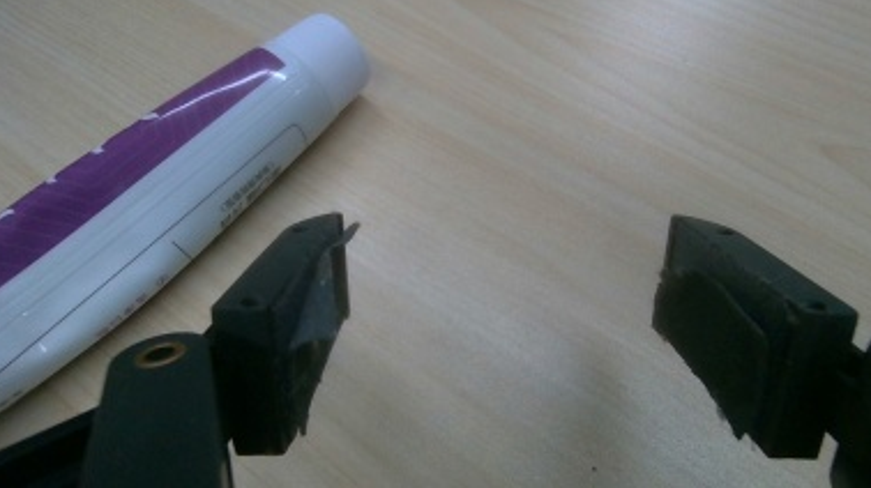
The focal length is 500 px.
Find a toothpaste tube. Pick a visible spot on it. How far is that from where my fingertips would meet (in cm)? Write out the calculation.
Where the fingertips would meet: at (497, 240), depth: about 11.2 cm
Toothpaste tube: at (91, 242), depth: about 11.7 cm
Ahead = object depth - fingertip depth = 11.7 - 11.2 = 0.5 cm
Right of the fingertips: about -9.5 cm
Down from the fingertips: about 0.1 cm
Total distance = sqrt(ahead^2 + right^2 + down^2) = sqrt(0.5^2 + (-9.5)^2 + 0.1^2) = 9.5 cm
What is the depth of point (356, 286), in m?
0.138
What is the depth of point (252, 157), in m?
0.134
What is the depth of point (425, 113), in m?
0.168
